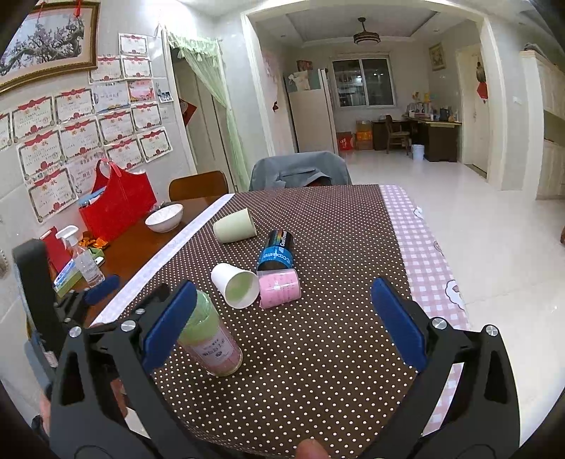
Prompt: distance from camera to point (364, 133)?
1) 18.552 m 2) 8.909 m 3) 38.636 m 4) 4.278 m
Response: 4

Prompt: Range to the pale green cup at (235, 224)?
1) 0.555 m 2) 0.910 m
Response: 1

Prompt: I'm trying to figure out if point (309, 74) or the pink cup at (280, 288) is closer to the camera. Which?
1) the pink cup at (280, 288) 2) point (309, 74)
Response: 1

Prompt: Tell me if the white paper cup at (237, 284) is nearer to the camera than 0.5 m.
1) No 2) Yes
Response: 2

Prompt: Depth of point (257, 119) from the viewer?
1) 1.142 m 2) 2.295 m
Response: 2

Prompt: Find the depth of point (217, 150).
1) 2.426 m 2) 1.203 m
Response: 1

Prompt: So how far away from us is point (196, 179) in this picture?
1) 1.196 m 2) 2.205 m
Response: 1

